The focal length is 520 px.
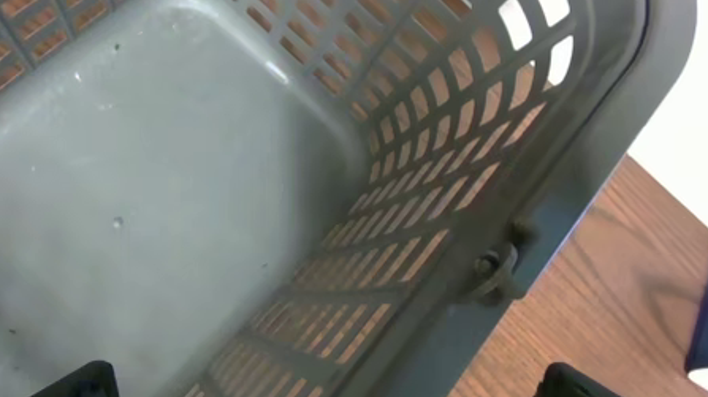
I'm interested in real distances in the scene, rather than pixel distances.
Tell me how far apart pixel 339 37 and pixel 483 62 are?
11.4 centimetres

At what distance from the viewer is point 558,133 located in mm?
164

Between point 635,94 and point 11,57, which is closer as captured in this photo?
point 635,94

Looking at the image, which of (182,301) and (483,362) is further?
(483,362)

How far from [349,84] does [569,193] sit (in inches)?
10.43

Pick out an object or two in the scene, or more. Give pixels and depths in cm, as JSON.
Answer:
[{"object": "grey basket", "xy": [130, 195], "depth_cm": 35.6}]

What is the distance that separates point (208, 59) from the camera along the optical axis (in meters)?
0.401

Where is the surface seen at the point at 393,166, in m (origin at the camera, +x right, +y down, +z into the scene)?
(0.029, -0.023, 0.388)

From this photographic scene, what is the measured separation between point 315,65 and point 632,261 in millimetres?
359

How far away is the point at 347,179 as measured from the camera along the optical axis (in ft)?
1.360

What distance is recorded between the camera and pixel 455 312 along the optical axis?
0.133 meters

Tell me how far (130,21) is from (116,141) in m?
0.097

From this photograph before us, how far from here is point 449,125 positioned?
32.4cm

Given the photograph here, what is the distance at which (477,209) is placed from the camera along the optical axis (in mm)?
155

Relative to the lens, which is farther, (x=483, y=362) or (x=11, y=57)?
(x=483, y=362)

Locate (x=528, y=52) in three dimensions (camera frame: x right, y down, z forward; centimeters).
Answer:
(8.2, -6.9, 24.8)

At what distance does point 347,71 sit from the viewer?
38.2 cm

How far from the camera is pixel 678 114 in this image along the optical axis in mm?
481
